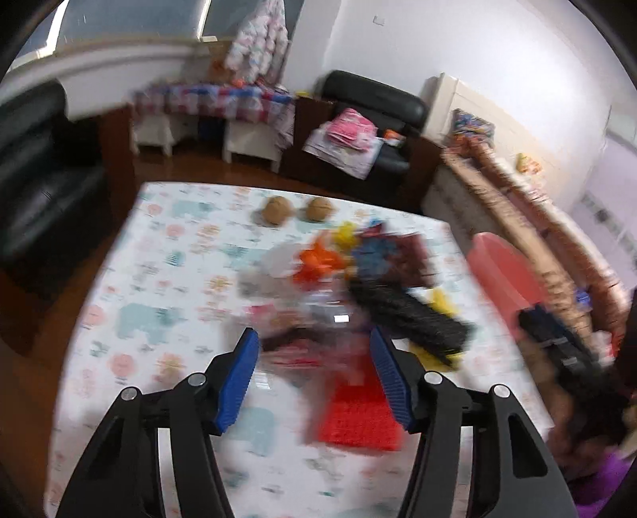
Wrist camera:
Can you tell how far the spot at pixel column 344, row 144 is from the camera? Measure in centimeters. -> ~122.2 centimeters.
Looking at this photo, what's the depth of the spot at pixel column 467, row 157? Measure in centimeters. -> ~137.3 centimeters.
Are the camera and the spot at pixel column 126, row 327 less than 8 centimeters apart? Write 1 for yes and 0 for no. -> 0
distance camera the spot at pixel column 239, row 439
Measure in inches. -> ~5.2 inches.
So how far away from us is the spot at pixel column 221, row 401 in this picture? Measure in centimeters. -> ~6.8 centimeters.
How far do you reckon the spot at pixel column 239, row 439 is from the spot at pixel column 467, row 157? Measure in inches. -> ~75.5 inches.
